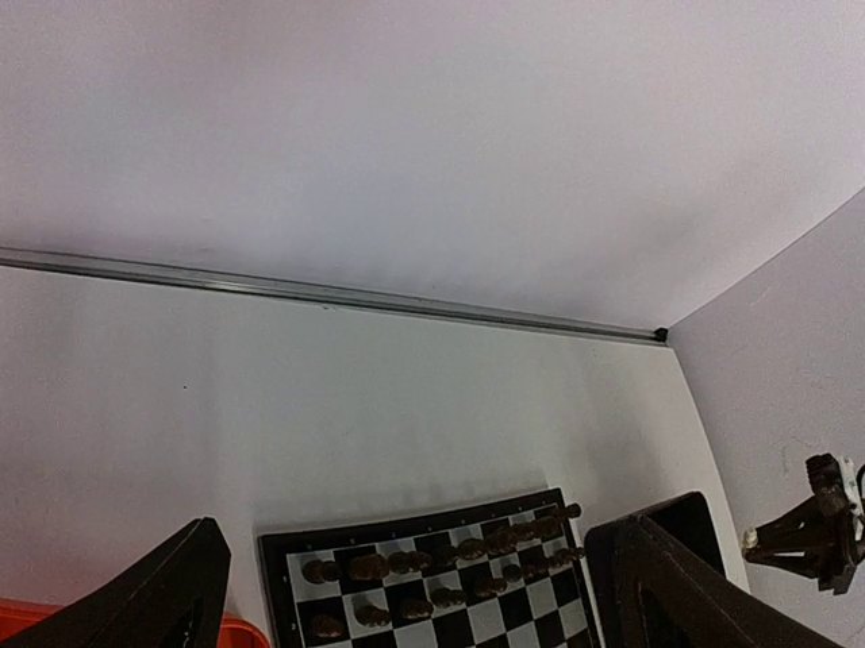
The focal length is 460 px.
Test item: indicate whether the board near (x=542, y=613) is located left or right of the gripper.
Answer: right
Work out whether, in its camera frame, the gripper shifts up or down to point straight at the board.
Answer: down
